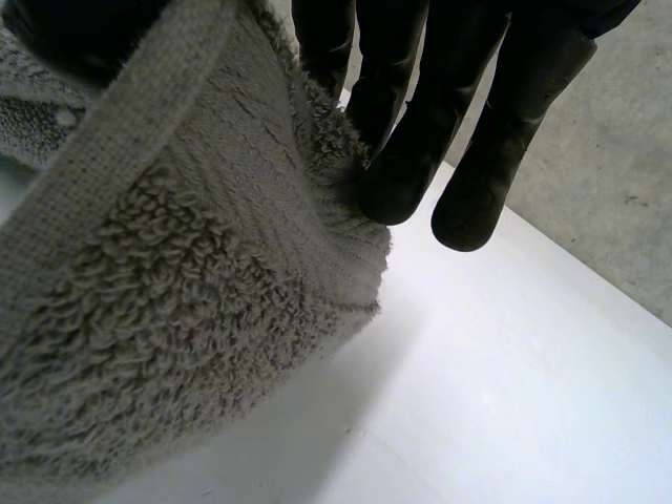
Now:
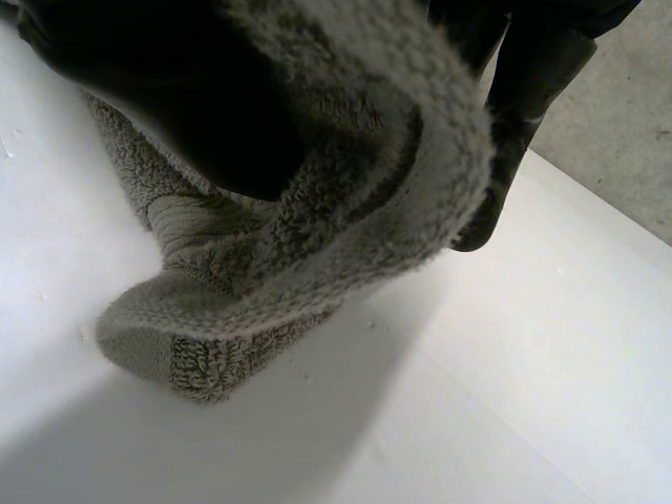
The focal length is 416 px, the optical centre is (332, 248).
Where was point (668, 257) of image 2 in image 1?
[639, 319]
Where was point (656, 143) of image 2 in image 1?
[625, 207]
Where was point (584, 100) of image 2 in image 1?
[557, 163]
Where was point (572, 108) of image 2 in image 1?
[546, 171]
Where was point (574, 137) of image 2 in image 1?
[549, 197]
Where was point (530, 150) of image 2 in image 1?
[507, 208]
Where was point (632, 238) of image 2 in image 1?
[605, 300]
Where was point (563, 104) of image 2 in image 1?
[538, 167]
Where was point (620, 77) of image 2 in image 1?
[589, 144]
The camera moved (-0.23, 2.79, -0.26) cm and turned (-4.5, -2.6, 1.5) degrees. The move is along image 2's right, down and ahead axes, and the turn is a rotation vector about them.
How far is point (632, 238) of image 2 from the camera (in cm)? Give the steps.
In image 1: (605, 300)
Lens distortion: small
Corrected for the turn = (605, 300) rotated by (4.5, 2.6, -1.5) degrees = (632, 261)
Shift in y = 261 - 238 = 23 px
Pixels from centre = 261 - 248 = 13 px
Depth = (focal length * move down - pixels from centre * move ahead) / shift = (416 * 2.79 - 13 * (-0.26)) / 23 = (1160.64 - (-3.38)) / 23 = 1164.02 / 23 = 50.6 cm
